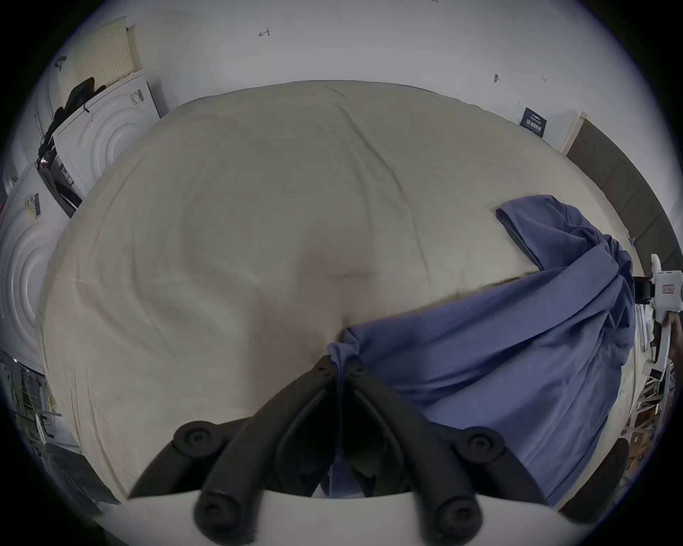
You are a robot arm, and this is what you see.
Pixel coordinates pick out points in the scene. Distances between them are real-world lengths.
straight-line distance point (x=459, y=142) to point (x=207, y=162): 36.0 cm
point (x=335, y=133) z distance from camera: 21.7 cm
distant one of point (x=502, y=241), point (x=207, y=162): point (x=207, y=162)
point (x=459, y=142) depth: 23.5 cm
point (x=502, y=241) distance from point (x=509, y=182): 13.7 cm
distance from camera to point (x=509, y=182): 19.4 cm
